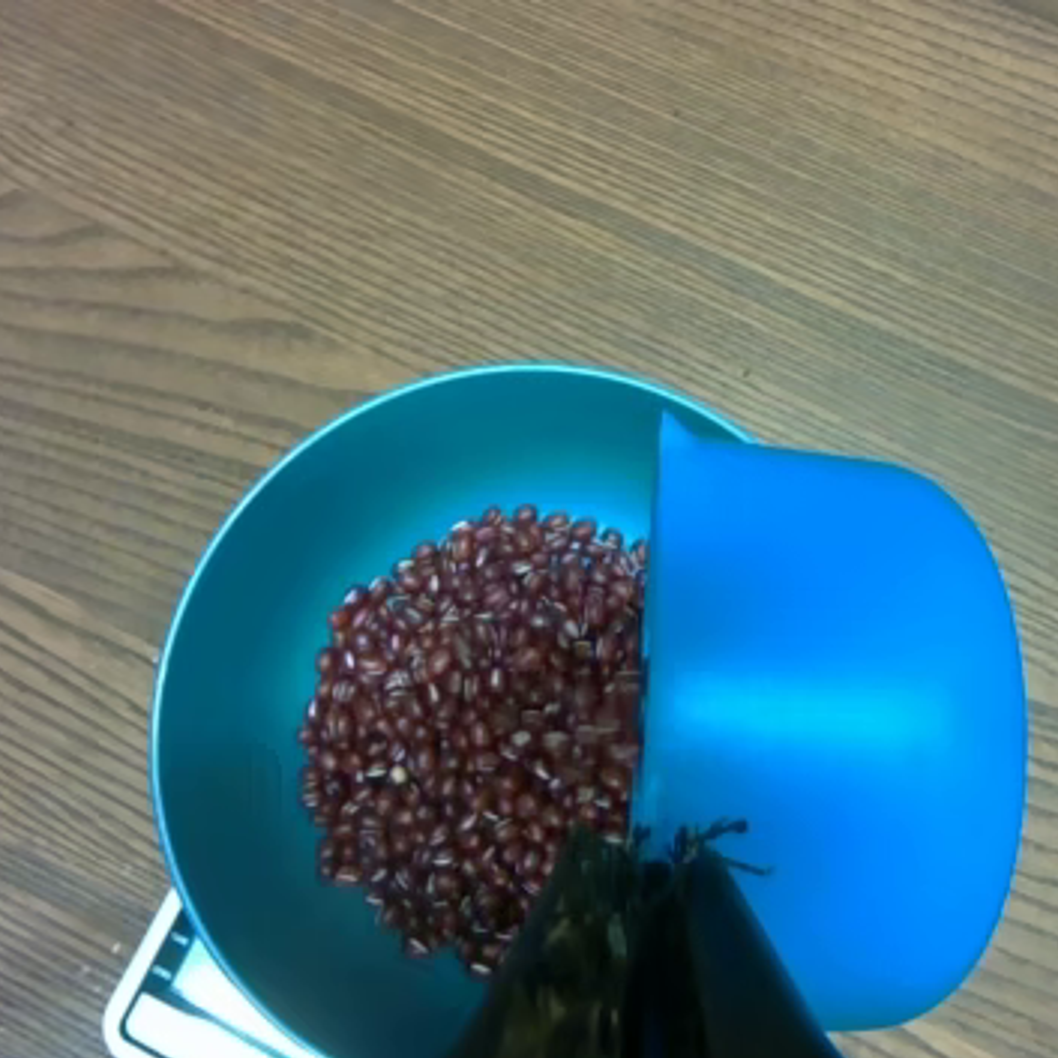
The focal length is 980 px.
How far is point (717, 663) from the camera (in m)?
0.106
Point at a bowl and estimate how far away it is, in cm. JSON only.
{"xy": [531, 433], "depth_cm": 25.9}
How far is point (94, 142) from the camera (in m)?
0.349
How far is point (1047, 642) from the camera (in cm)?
33.6
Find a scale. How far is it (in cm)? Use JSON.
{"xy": [184, 1029], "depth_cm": 27.6}
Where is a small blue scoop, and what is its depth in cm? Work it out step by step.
Location: (837, 702)
Edge pixels: (645, 716), (1022, 741)
Apparent size = √((1022 - 645)² + (741 - 716)²) = 378 px
Actual size ≈ 4.3 cm
Depth = focal length · actual size / apparent size = 980 · 4.3 / 378 = 11.1 cm
